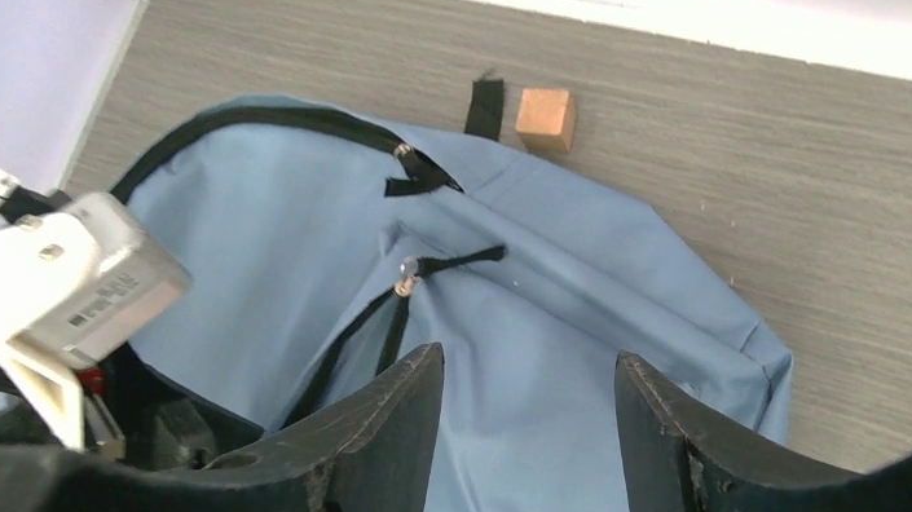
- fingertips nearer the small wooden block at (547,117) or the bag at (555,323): The bag.
